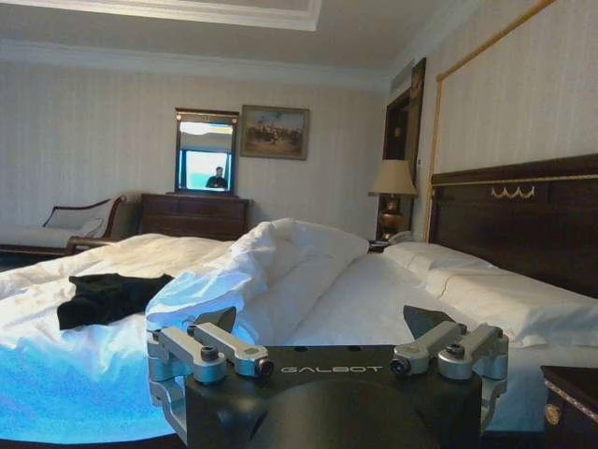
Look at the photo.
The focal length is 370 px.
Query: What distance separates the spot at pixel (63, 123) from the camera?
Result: The depth is 4136 millimeters.
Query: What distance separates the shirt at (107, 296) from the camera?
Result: The depth is 968 millimeters.
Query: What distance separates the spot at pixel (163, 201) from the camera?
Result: The depth is 3850 millimeters.
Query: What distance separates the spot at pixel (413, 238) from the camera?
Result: The depth is 3217 millimeters.
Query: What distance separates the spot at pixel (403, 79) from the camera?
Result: The depth is 3777 millimeters.
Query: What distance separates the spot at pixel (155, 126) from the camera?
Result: The depth is 4199 millimeters.
